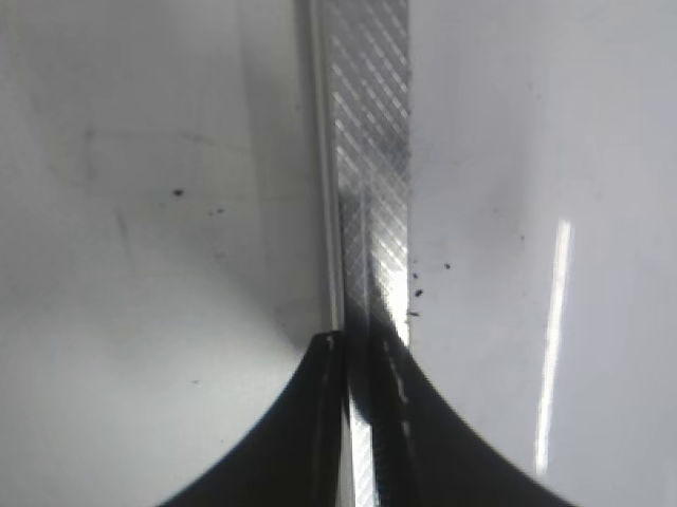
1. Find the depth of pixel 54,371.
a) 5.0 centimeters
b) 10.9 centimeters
b)
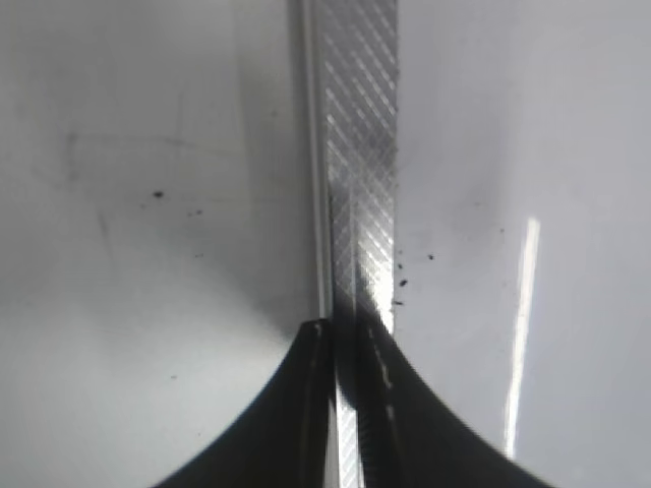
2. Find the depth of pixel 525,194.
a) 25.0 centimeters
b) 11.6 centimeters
b)
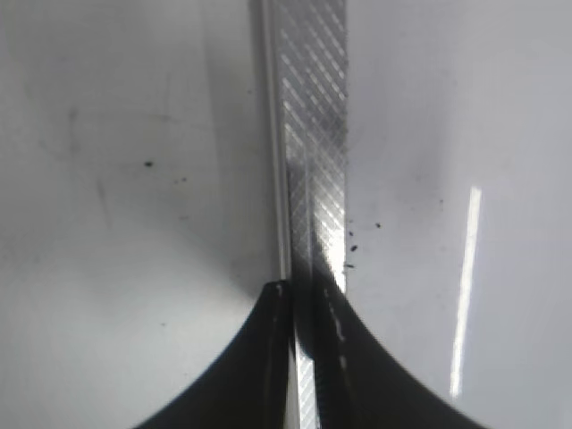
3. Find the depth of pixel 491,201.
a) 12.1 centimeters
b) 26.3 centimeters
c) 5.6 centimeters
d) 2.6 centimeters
a)
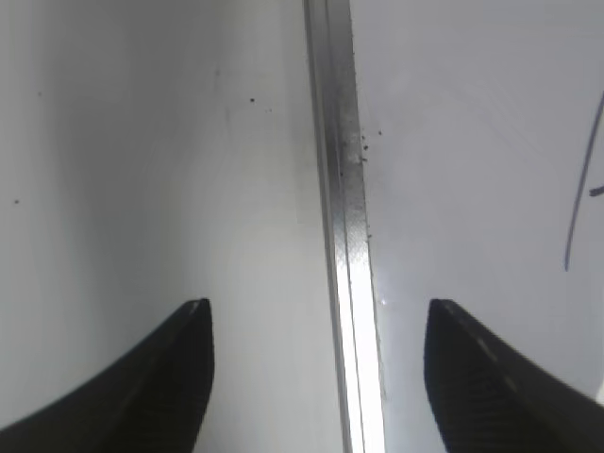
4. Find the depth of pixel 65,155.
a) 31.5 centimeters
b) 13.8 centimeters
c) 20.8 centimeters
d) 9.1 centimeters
c)
